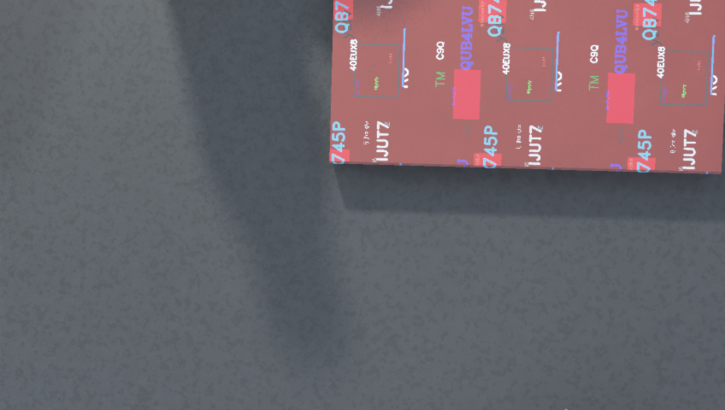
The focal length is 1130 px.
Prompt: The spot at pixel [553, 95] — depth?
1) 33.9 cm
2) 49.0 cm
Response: 2)

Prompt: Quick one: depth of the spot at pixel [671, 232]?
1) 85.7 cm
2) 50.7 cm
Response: 2)

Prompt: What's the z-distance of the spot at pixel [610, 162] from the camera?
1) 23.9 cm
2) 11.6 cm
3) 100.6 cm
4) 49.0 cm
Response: 4)

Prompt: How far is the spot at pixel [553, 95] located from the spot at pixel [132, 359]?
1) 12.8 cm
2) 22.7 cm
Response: 2)

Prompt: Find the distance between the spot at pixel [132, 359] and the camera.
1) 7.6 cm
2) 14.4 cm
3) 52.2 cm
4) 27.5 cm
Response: 3)

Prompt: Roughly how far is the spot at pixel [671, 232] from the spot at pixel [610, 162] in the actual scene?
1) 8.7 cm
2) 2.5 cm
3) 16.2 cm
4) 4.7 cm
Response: 4)

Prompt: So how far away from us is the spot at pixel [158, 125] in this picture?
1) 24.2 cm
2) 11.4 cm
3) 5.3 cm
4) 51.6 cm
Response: 4)

